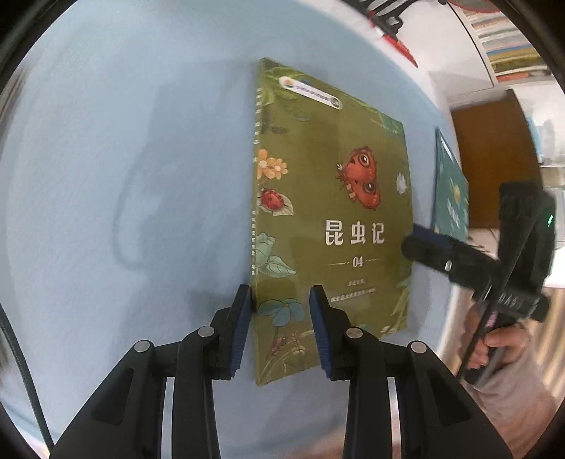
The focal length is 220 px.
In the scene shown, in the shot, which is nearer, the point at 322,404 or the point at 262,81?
the point at 262,81

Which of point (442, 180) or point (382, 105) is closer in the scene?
point (382, 105)

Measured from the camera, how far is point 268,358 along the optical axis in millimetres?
119

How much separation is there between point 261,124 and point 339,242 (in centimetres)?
8.8

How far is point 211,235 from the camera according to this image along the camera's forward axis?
0.370ft

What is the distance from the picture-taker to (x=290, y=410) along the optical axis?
0.140 m

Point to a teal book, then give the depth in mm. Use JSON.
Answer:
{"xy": [450, 187], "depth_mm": 266}

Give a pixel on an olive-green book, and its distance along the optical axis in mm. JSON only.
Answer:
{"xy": [328, 219], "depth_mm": 133}

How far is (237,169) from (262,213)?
0.097ft

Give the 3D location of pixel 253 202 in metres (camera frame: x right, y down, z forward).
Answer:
(-0.015, -0.018, 0.120)

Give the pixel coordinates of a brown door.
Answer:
(494,159)

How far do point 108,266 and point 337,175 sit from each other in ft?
0.481

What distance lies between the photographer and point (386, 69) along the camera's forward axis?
0.210 meters

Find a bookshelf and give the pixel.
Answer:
(505, 35)

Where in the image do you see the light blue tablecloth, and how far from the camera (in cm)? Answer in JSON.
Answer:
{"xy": [124, 177], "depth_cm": 8.9}

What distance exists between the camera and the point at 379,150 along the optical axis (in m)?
0.162

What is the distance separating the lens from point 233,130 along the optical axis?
0.117 meters

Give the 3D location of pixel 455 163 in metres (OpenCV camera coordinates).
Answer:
(0.332, -0.136, 0.297)

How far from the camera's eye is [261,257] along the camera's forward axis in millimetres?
116

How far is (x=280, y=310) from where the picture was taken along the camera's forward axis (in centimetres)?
11.9

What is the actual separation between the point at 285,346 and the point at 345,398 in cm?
12.7

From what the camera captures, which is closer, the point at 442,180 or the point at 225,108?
the point at 225,108
